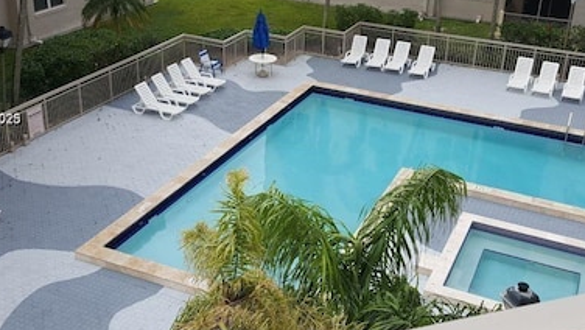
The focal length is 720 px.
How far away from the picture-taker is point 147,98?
19.3m

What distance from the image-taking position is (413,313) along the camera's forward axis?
7.58m

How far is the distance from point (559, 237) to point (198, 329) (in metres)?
9.56

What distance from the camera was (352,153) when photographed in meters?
18.6

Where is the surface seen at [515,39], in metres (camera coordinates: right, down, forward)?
(7.60, -4.25, 23.95)

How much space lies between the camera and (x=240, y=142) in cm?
1798

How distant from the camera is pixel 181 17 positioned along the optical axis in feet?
96.2

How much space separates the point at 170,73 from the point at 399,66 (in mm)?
7461

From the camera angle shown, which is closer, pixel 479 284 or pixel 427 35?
pixel 479 284

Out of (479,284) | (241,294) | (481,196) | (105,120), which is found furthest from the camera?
(105,120)

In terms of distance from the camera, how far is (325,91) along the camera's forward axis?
2161 cm

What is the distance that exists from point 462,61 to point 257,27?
23.1 feet

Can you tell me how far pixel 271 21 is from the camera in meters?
29.3

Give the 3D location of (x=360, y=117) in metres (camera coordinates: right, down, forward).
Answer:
(1.95, -1.37, 20.57)

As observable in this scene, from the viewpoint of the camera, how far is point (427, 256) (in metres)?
13.5

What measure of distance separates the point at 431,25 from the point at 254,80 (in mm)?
10232

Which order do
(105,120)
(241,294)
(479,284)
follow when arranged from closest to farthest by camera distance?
(241,294) → (479,284) → (105,120)

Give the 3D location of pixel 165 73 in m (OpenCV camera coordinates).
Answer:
(-3.78, -2.72, 21.45)

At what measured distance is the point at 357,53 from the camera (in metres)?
23.7

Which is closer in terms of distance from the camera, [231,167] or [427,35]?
[231,167]

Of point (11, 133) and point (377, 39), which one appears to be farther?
point (377, 39)

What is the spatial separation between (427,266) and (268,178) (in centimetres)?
535

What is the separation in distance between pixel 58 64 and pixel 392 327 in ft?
50.5
